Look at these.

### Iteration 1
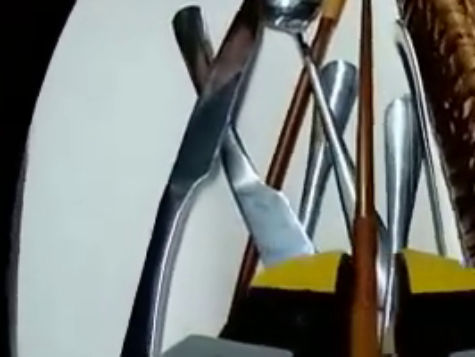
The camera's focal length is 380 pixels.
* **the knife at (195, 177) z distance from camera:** 0.157 m

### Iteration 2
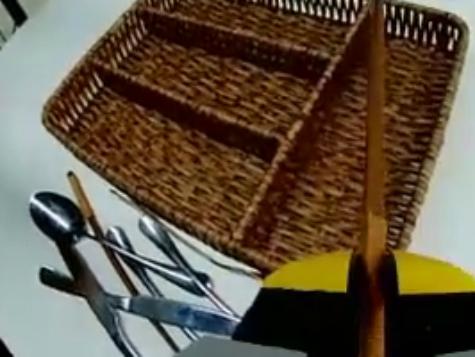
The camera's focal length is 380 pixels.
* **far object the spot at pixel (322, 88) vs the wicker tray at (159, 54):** the wicker tray at (159, 54)
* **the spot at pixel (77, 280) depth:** 0.316 m
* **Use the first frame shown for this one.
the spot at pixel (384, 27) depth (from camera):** 0.167 m
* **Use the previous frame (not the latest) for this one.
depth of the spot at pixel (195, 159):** 0.160 m
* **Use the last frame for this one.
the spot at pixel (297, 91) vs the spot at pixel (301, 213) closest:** the spot at pixel (301, 213)
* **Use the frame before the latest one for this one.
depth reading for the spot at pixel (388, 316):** 0.120 m
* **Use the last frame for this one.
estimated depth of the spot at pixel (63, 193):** 0.369 m
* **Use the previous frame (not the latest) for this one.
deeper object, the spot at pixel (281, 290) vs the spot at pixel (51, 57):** the spot at pixel (51, 57)
